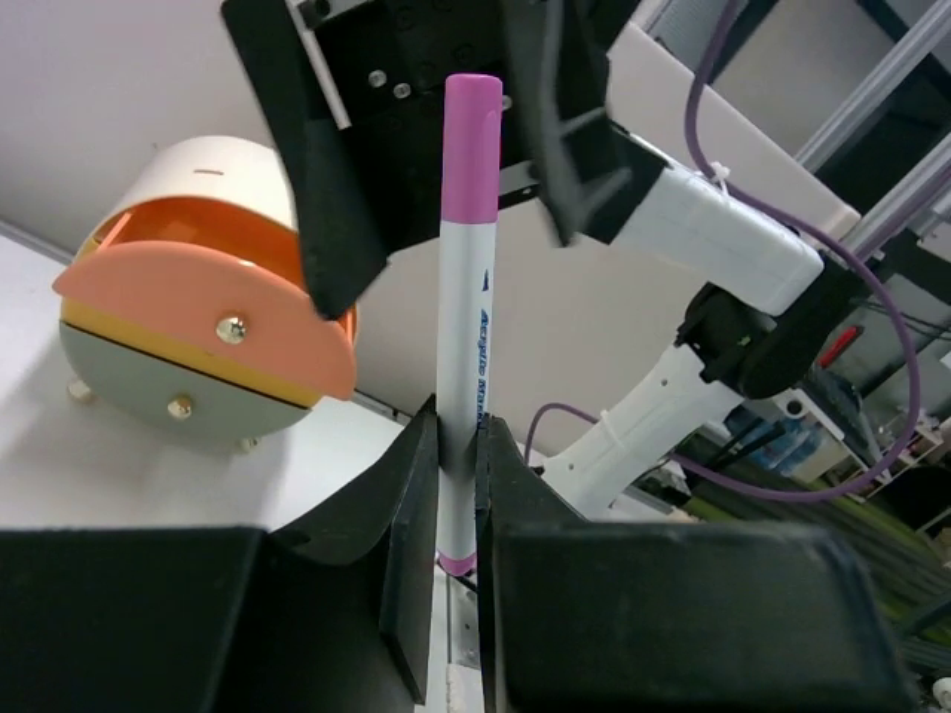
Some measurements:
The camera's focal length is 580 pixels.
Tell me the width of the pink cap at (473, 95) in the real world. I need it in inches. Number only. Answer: 0.5
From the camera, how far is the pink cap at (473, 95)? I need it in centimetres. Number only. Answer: 11.9
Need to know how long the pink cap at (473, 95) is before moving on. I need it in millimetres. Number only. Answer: 30
